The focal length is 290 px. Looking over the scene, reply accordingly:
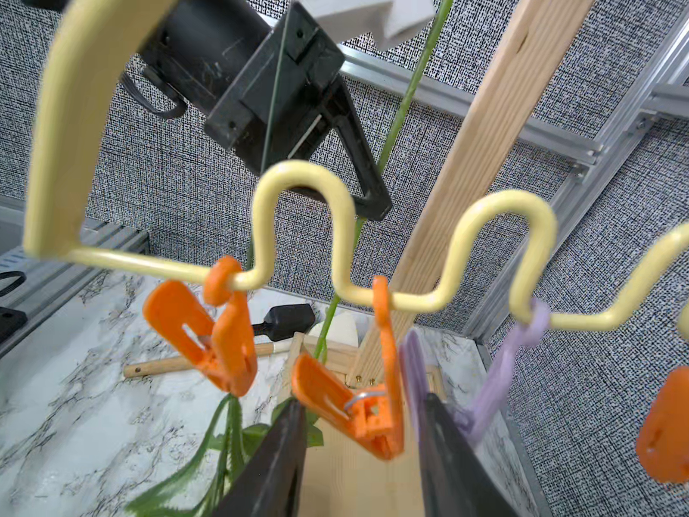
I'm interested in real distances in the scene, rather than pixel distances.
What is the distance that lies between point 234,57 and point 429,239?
0.751 feet

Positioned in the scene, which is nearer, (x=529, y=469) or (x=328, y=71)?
(x=328, y=71)

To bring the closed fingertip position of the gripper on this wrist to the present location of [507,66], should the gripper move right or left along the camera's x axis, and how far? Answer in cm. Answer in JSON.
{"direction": "right", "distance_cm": 12.1}

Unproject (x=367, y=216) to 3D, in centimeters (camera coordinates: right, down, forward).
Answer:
(1.4, -2.5, 17.7)

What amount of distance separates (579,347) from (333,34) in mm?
513

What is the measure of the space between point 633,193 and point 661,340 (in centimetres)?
19.3

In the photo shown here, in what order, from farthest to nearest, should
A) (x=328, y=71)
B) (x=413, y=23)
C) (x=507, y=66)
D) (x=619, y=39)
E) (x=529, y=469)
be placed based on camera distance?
(x=529, y=469), (x=619, y=39), (x=507, y=66), (x=413, y=23), (x=328, y=71)

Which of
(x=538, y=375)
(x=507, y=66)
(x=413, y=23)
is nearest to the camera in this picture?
(x=413, y=23)

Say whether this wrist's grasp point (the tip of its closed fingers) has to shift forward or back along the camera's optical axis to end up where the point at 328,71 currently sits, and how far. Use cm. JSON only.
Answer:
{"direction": "forward", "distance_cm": 2.8}

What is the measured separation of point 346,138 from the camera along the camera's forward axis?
6.08 inches

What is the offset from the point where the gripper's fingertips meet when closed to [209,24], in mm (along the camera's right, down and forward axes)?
(-63, -141, 28)

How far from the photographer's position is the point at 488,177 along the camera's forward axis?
25.8cm

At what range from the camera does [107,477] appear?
0.311 meters

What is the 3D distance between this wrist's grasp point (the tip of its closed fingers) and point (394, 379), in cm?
1.5

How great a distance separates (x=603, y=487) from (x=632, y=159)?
0.421 m

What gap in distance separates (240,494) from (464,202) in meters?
0.269

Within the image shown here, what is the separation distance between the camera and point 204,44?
12.4 centimetres

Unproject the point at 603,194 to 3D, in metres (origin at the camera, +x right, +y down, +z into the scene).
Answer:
(0.415, -0.095, 0.434)

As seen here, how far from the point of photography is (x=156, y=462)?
0.329 meters

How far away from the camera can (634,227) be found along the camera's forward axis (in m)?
0.378

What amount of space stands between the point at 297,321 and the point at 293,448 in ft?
1.354

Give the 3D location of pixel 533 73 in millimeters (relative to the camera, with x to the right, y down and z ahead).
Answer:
(149, -135, 214)

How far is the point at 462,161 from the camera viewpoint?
0.254 metres

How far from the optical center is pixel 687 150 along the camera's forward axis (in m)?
0.336

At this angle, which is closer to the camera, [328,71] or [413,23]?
[328,71]

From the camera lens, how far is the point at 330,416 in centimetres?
9.7

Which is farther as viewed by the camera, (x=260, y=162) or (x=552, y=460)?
(x=552, y=460)
